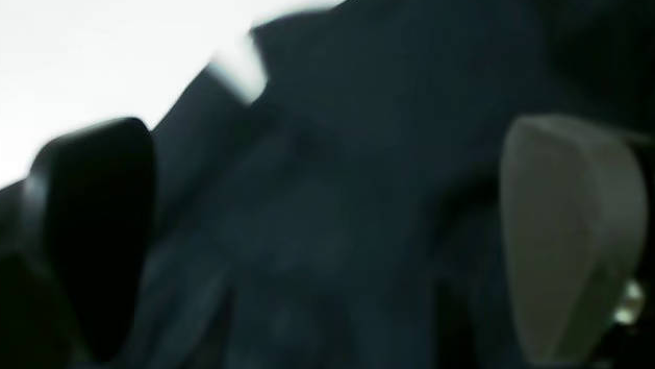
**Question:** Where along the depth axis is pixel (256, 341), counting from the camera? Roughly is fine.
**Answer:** Close to 24cm.

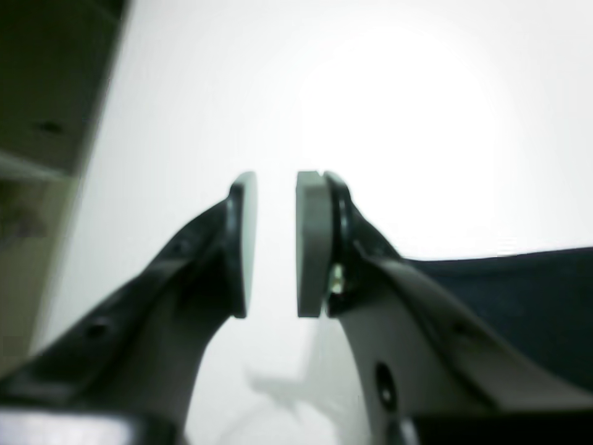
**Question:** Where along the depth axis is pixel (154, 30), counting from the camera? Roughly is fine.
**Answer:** Close to 43cm.

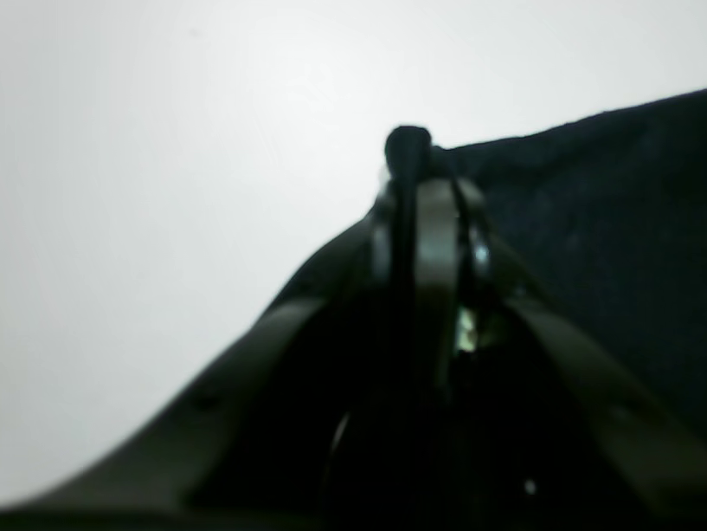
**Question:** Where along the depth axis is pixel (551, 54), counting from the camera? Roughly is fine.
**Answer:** Close to 13cm.

